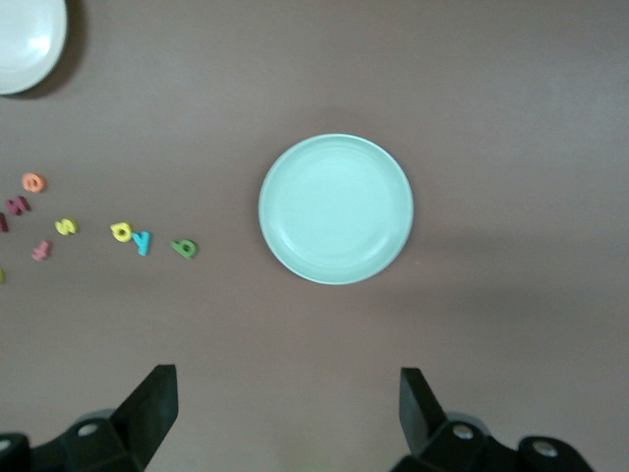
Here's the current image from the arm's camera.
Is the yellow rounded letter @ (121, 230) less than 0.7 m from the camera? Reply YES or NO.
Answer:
YES
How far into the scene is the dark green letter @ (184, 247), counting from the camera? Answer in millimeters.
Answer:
539 mm
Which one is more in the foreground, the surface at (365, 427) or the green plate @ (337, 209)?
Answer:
the green plate @ (337, 209)
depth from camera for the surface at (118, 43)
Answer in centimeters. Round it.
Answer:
48 cm
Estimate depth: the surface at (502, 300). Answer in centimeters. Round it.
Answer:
54 cm
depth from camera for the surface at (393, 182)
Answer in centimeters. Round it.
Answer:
50 cm
